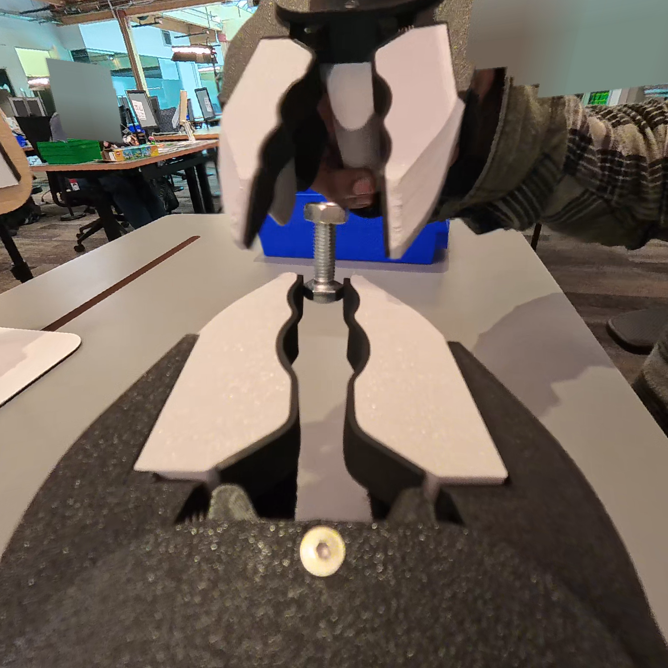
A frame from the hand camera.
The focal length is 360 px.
lens-to-silver nut at (325, 213) distance ... 11 cm
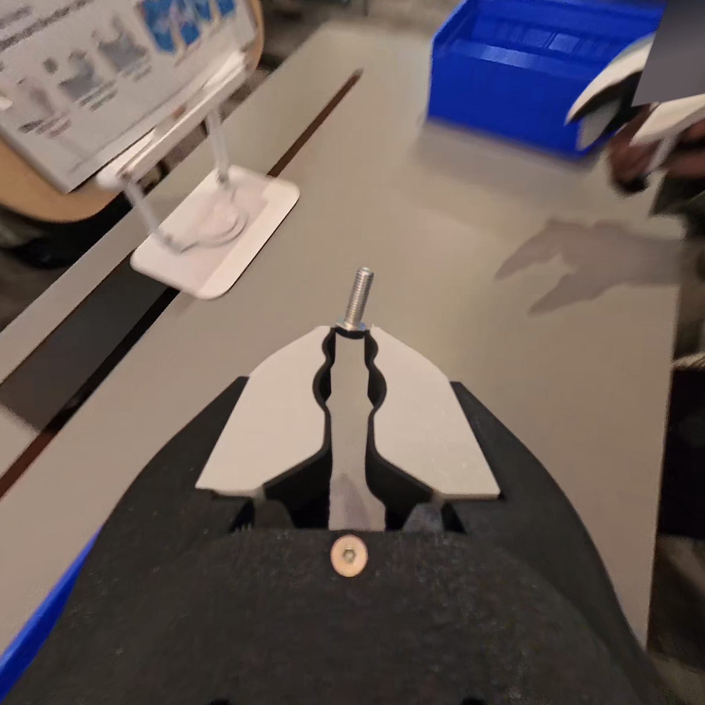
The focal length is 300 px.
lens-to-desk at (438, 267) distance ... 40 cm
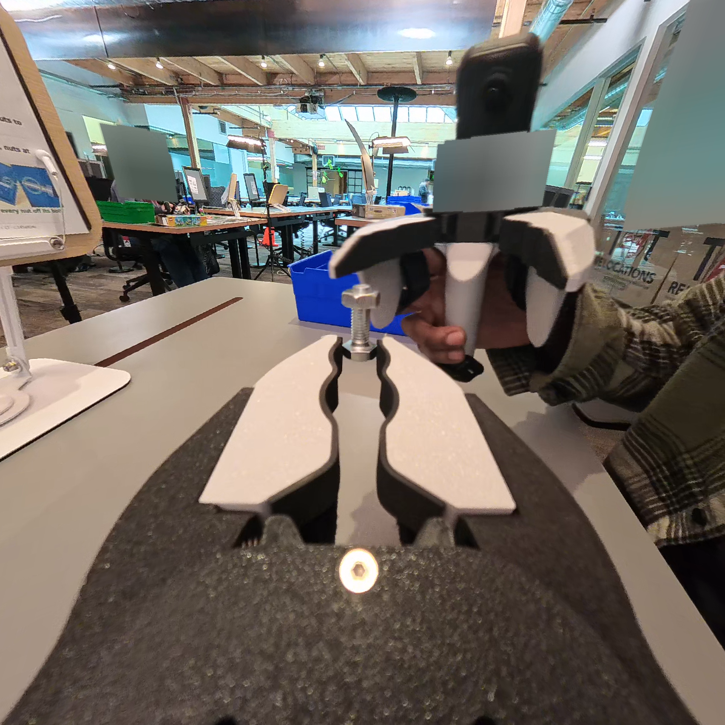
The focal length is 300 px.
lens-to-spot at (172, 401) distance ... 34 cm
